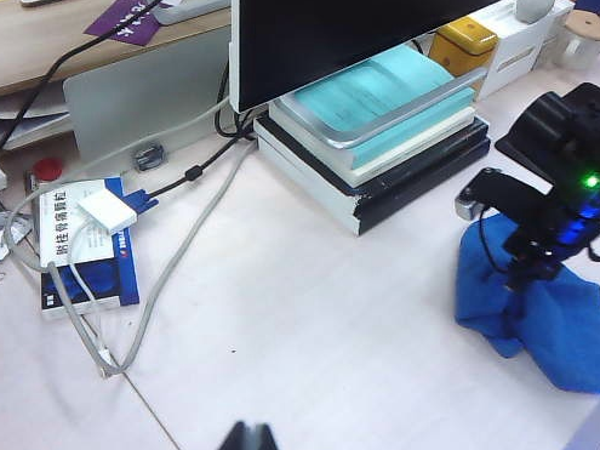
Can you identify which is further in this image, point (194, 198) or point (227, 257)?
point (194, 198)

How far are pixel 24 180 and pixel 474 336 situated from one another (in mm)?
596

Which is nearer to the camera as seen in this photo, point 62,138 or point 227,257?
point 227,257

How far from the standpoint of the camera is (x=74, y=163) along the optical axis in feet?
2.472

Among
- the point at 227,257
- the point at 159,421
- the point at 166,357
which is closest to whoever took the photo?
the point at 159,421

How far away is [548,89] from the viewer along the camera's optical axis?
101.0 centimetres

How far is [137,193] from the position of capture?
0.691 meters

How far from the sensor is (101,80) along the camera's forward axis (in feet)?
2.111

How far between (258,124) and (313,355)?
0.340 metres

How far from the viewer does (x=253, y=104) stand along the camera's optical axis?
1.903ft

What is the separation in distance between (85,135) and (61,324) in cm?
23.2

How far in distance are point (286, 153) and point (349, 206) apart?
124 mm

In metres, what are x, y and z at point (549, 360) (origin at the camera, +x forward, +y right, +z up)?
(0.594, 0.267, -0.145)

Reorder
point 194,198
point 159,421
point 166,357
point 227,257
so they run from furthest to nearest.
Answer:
1. point 194,198
2. point 227,257
3. point 166,357
4. point 159,421

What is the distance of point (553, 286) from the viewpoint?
26.21 inches

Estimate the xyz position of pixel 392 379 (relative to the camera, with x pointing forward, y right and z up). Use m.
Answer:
(0.587, 0.097, -0.163)

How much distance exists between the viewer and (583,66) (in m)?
1.042

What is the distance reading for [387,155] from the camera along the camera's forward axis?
2.365 ft

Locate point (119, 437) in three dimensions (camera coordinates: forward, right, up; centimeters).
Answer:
(52.3, -16.8, -19.8)

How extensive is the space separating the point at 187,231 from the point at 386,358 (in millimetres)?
290

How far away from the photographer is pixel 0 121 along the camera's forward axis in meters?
0.666

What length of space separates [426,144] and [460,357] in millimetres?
298

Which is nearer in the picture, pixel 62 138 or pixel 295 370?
pixel 295 370
